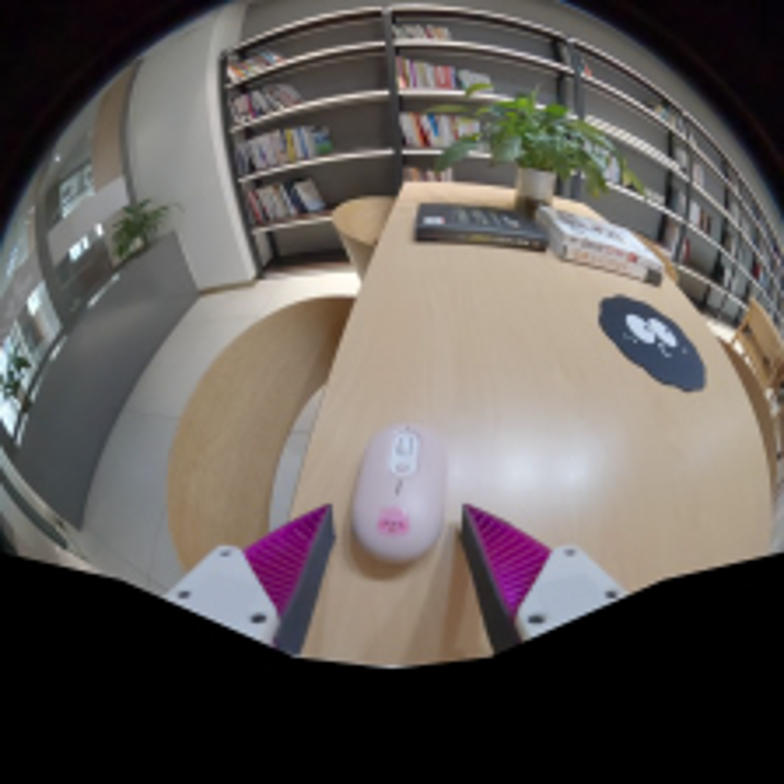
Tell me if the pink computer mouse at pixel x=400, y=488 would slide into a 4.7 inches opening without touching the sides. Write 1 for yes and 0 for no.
1
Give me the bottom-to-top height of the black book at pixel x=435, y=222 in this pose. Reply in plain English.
As it sits, the black book at pixel x=435, y=222 is 1.3 inches tall.
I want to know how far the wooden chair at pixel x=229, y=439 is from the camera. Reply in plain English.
In camera coordinates, the wooden chair at pixel x=229, y=439 has a depth of 13.6 inches.
